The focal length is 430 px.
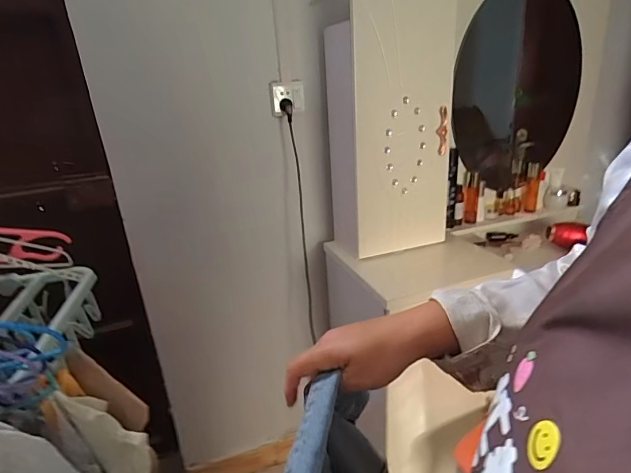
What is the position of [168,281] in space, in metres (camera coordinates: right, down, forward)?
(-0.444, 0.136, 1.288)

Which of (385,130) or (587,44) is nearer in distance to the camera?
(385,130)

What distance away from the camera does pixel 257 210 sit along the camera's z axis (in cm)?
130.8

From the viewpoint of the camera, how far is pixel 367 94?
961 mm

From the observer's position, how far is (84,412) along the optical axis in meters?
0.551

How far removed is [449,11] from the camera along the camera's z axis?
1004 millimetres

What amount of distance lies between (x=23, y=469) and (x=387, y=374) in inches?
12.16

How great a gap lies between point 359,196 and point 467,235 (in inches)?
20.59

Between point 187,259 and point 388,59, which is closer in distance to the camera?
point 388,59

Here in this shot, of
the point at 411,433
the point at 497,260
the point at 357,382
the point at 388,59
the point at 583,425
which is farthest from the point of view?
the point at 497,260

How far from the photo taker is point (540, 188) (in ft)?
4.559

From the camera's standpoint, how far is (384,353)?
37.1 centimetres

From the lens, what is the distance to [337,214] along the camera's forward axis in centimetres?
134.5

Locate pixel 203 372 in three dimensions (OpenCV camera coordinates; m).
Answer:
(-0.370, 0.450, 1.407)

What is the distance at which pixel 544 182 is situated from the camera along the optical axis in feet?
4.548

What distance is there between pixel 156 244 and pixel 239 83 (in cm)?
51.7

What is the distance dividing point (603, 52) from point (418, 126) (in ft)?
2.532

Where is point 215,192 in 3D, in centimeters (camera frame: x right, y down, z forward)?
(-28.8, -12.9, 123.1)

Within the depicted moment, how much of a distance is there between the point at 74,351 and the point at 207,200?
0.659 m

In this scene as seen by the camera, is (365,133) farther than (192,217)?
No

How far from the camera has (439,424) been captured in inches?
44.82

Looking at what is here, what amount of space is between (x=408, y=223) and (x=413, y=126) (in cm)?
25.5

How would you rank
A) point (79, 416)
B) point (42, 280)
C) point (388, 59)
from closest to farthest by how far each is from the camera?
point (79, 416), point (42, 280), point (388, 59)
